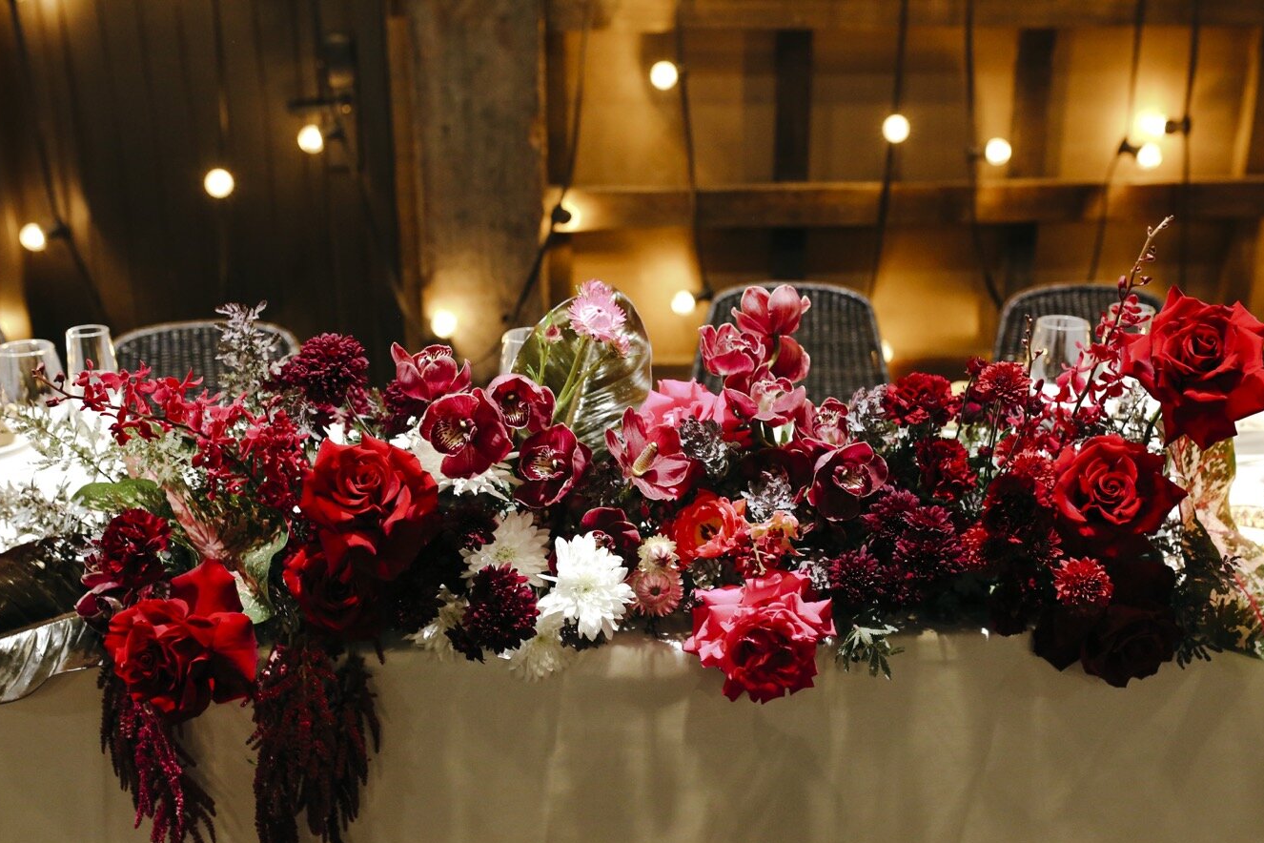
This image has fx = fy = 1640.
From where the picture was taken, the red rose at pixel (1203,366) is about 4 ft away.
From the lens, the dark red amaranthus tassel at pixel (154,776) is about 5 ft away.
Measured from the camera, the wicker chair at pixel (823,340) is 9 ft away.
